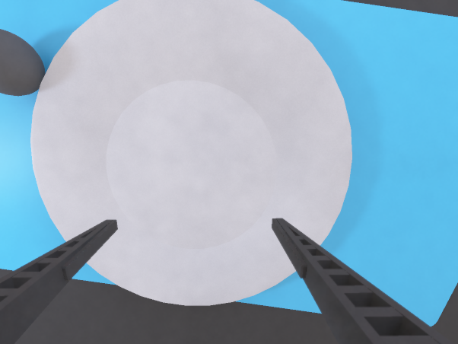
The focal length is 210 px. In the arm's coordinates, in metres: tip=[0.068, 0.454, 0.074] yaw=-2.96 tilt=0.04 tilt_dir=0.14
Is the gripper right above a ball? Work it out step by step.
Ball: at (5, 62)
Going straight down, the gripper lands at: (206, 181)
Offset right in the image ~ -0.128 m
Offset up in the image ~ 0.090 m
Image right, in the arm's axes = (cos(yaw), sin(yaw)) = (cos(-2.96), sin(-2.96)) = (-0.984, -0.181)
Image up, in the arm's axes = (-sin(yaw), cos(yaw)) = (0.181, -0.984)
Move = offset right * image right + offset up * image up = -0.128 * (-0.984, -0.181) + 0.090 * (0.181, -0.984) = (0.142, -0.065) m
Target = tip + move = (0.068, 0.454) + (0.142, -0.065) = (0.210, 0.389) m
Length of the move = sqrt(0.142**2 + (-0.065)**2) = 0.156 m
Lined up (within 0.02 m)? 0.156 >= 0.02, so no
